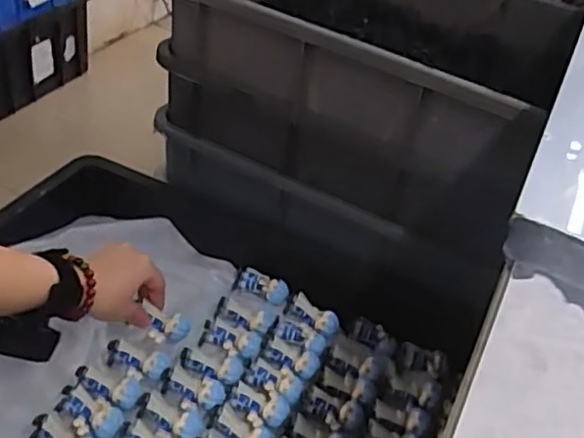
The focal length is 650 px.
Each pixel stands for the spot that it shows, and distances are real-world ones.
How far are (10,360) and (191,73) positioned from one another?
0.349m

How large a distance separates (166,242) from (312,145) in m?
0.212

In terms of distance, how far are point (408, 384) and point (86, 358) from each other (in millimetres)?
324

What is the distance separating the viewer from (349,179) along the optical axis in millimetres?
706

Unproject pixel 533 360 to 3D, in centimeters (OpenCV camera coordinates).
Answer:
(10.4, 6.1, 28.0)

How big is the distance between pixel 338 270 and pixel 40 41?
1158mm

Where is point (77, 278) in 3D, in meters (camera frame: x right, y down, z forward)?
(-0.178, 0.050, 0.541)

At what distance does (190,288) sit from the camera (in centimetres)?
73.6

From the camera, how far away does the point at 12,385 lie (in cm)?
61.0

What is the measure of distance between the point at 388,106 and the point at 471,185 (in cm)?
11.1

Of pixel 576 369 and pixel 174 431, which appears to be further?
pixel 174 431

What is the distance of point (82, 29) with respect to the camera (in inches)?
66.23

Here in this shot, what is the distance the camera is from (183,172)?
77.6 cm

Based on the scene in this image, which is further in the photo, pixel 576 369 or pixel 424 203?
pixel 424 203

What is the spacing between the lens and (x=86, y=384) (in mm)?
601

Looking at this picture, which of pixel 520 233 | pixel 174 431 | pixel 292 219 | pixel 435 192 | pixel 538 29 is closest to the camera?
pixel 520 233

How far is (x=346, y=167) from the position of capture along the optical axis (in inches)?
27.36

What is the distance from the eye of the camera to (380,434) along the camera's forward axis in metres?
0.608

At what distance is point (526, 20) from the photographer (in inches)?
32.51

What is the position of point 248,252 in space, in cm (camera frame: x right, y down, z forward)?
(-5.2, 3.9, 76.9)

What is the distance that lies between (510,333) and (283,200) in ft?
1.548

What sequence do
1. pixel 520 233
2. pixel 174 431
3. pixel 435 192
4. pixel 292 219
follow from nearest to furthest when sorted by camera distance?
pixel 520 233 → pixel 174 431 → pixel 435 192 → pixel 292 219

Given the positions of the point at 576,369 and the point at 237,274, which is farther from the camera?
the point at 237,274
